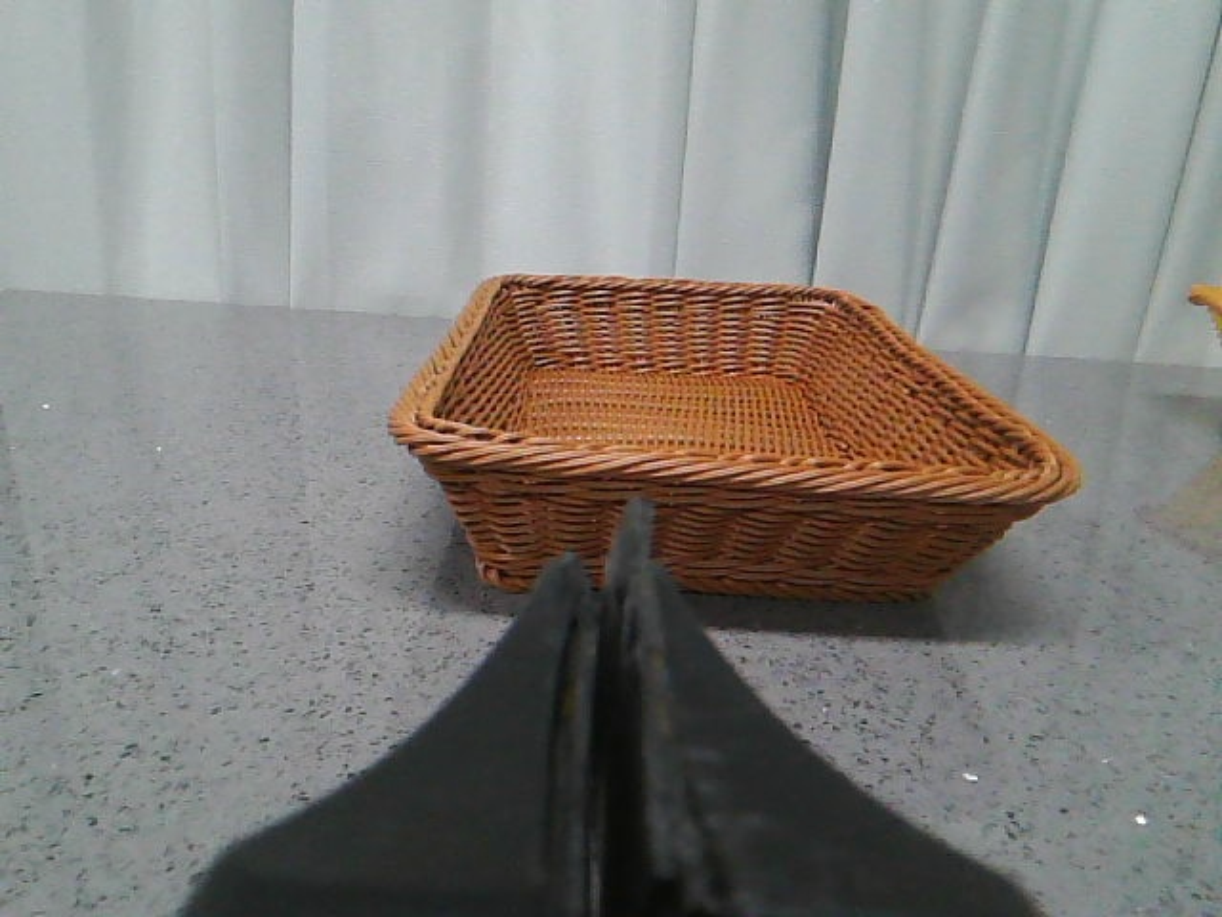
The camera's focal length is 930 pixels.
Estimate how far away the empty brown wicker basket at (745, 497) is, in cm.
33.0
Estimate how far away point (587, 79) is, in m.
0.73
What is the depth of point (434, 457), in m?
0.30
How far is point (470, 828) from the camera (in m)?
0.06
